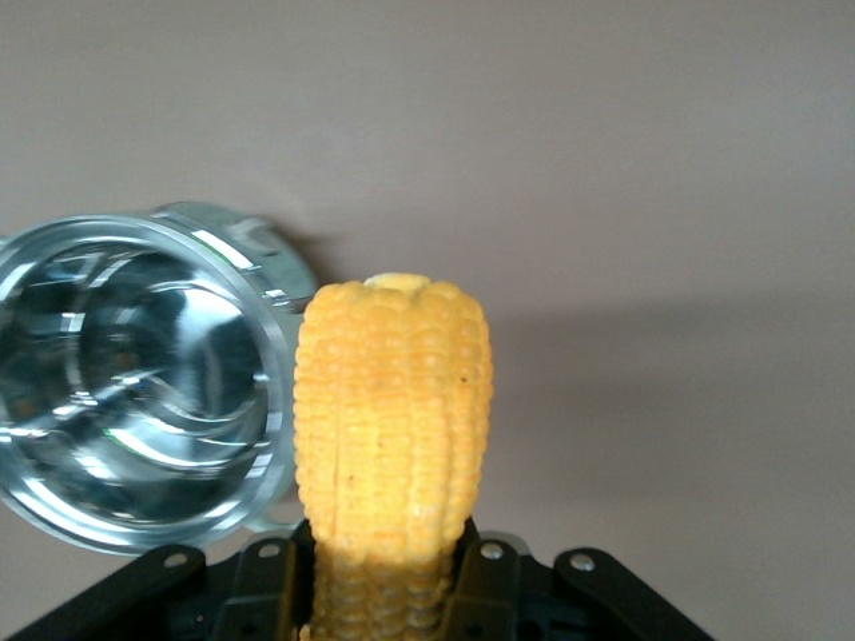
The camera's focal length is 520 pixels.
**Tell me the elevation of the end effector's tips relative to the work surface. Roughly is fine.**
30 cm

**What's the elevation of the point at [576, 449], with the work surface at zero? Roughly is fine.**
0 cm

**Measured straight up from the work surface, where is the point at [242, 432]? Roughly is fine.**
6 cm

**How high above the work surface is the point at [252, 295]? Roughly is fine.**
13 cm

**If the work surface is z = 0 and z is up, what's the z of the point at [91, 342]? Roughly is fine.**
6 cm

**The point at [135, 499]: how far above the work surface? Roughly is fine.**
10 cm

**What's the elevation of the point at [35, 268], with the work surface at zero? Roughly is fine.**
13 cm

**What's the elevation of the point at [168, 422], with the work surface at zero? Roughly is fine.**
5 cm

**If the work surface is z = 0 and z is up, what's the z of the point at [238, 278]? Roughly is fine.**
13 cm

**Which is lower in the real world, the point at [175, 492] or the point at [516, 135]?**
The point at [516, 135]

